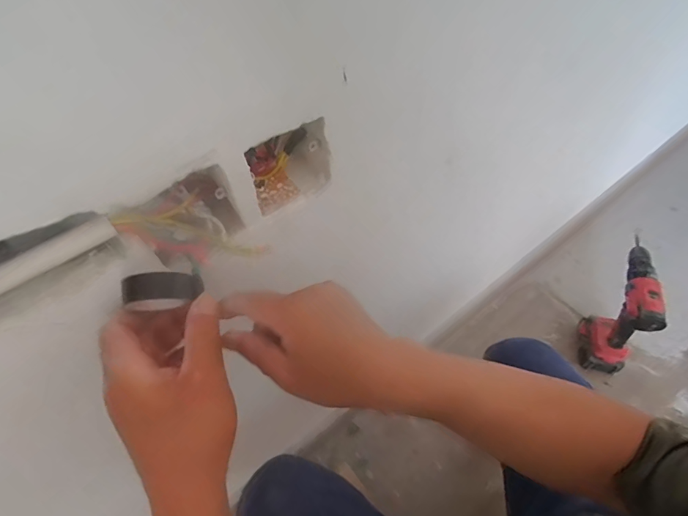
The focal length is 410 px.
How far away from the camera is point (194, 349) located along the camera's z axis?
0.868 ft

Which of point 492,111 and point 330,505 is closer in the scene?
point 330,505

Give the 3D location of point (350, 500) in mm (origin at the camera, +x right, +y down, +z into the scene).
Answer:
(8, 294, 495)

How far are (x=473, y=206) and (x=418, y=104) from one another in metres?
0.659

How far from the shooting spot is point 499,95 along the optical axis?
1530mm

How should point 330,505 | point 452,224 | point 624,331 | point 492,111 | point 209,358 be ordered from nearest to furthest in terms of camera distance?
1. point 209,358
2. point 330,505
3. point 624,331
4. point 492,111
5. point 452,224

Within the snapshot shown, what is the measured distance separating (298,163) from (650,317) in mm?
661

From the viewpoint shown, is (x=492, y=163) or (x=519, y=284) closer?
(x=519, y=284)

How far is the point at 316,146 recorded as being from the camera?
13.45 inches

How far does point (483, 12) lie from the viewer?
1205 mm

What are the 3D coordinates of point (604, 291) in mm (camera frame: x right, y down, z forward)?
(599, 76, 932)

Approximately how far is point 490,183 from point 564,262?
3.065 feet

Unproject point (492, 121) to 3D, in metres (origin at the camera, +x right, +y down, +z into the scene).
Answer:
(0.583, -0.538, 1.612)

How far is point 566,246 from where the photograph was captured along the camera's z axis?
1013 millimetres

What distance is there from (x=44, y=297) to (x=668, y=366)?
105.3 centimetres

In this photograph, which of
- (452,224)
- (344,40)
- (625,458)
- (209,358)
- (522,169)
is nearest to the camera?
(209,358)

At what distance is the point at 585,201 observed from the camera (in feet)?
5.642

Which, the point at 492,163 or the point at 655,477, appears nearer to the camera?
the point at 655,477

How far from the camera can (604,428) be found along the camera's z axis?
31.1 centimetres

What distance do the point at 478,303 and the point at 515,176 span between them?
1.091 meters

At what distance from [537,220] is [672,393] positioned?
117.5cm

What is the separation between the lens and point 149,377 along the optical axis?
0.250 meters

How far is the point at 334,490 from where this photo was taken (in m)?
0.500
